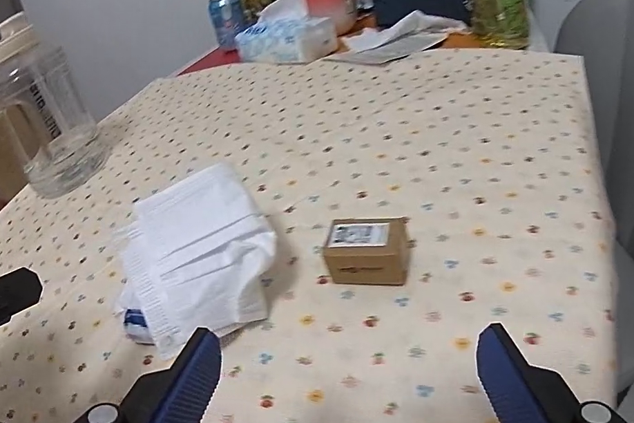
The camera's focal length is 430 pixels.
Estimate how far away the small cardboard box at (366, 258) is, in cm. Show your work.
Actual size ≈ 3.9 cm
Edge pixels: (366, 219), (366, 283)
Size in pixels = 283 - 219 = 64 px
Distance from the camera = focal length · actual size / size in pixels = 430 · 3.9 / 64 = 26.2 cm
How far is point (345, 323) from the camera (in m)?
0.239
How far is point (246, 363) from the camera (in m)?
0.227
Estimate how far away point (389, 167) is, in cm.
35.4
